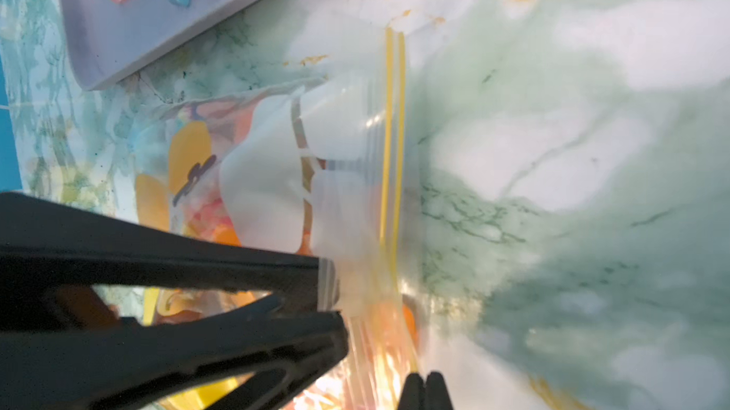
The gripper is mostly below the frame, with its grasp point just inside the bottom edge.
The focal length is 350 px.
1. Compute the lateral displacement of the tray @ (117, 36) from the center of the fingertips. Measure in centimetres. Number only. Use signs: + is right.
-19.6
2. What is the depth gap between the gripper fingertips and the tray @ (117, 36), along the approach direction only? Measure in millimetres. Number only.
184
